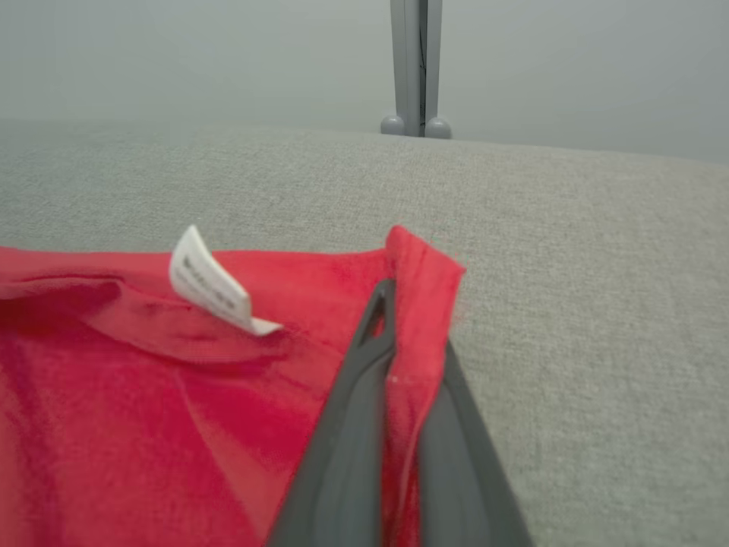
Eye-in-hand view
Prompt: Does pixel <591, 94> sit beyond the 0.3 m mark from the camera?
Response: Yep

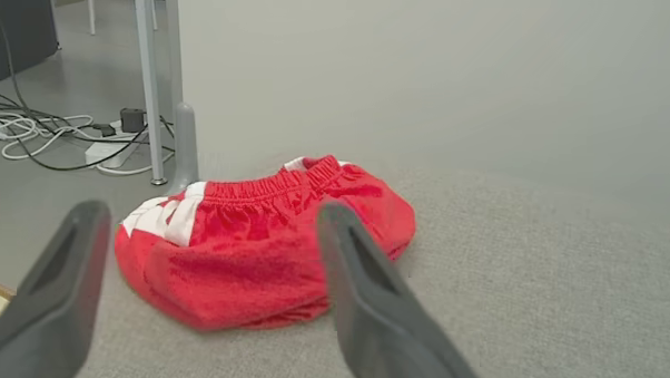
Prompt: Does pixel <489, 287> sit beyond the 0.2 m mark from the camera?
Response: Yep

